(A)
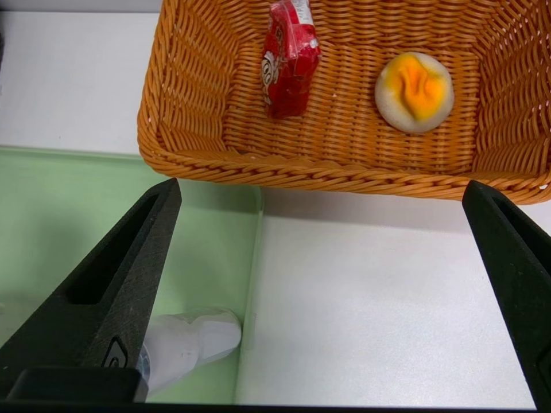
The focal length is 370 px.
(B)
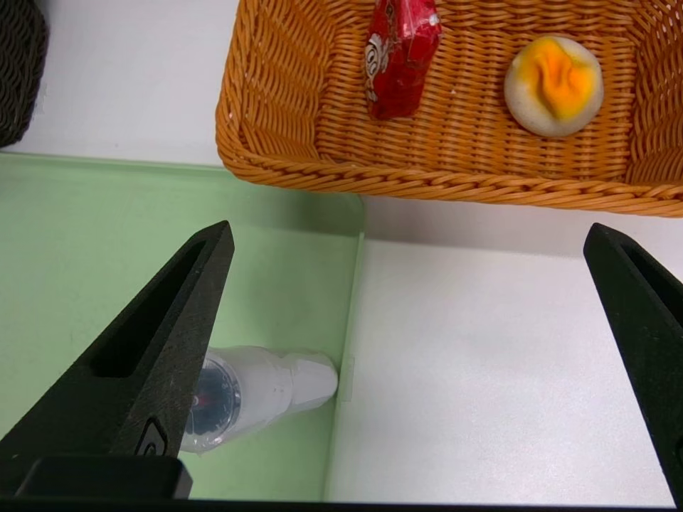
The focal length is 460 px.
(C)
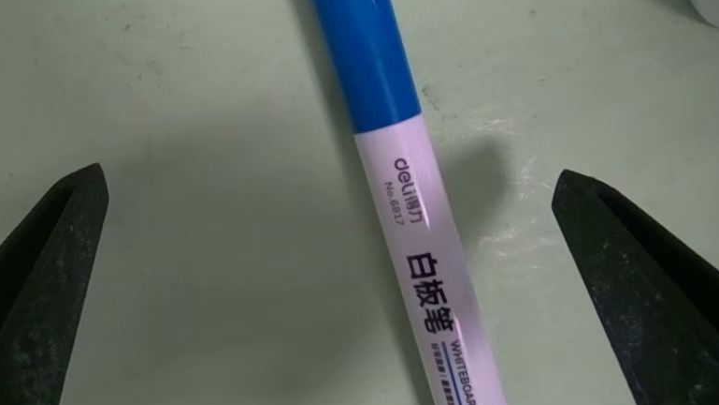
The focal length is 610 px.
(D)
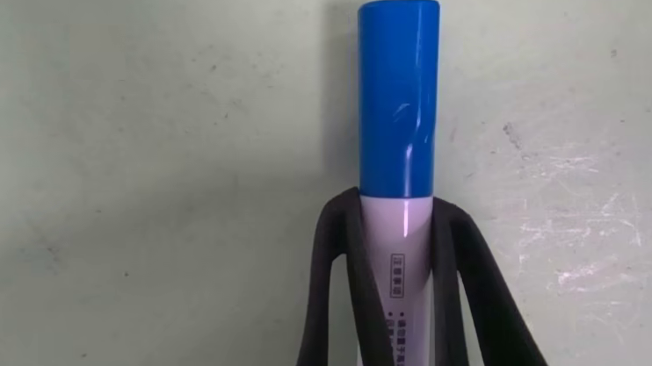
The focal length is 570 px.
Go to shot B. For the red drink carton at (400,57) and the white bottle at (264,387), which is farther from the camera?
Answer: My answer is the red drink carton.
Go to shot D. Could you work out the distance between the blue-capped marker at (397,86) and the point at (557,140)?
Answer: Approximately 4.0 centimetres.
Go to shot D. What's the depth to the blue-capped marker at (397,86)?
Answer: I'd estimate 13.6 centimetres.
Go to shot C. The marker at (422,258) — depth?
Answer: Roughly 13.3 centimetres.
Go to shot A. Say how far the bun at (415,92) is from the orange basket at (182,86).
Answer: Estimated: 18.6 centimetres.
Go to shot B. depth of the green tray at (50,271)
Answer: Somewhere near 38.6 centimetres.
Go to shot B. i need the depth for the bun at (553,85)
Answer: The bun at (553,85) sits about 28.4 centimetres away.
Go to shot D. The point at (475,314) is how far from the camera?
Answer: It's about 12.0 centimetres away.
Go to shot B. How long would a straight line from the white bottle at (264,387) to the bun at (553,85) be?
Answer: They're about 25.0 centimetres apart.
